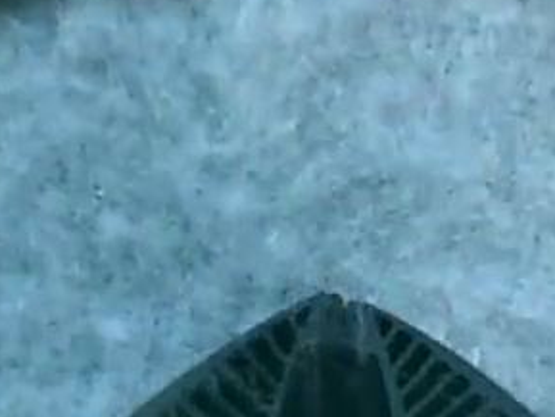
### Could you estimate how far the spot at (515, 248) is from the camera (inches)?
about 5.1 in

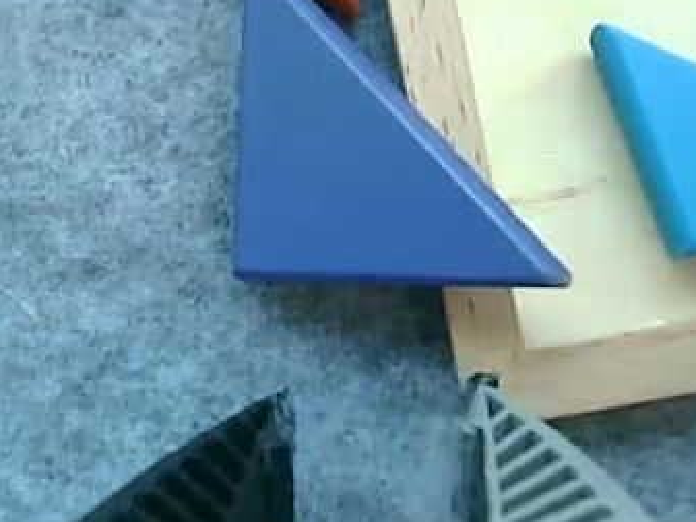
### Could you estimate how far the spot at (275, 442) is from the camera (inches)?
about 4.5 in

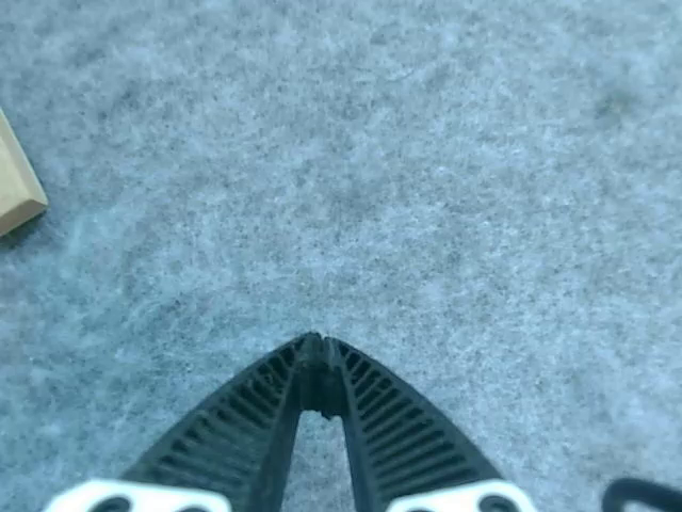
### Could you estimate how far the spot at (518, 53) is from the camera (inches)?
about 5.7 in

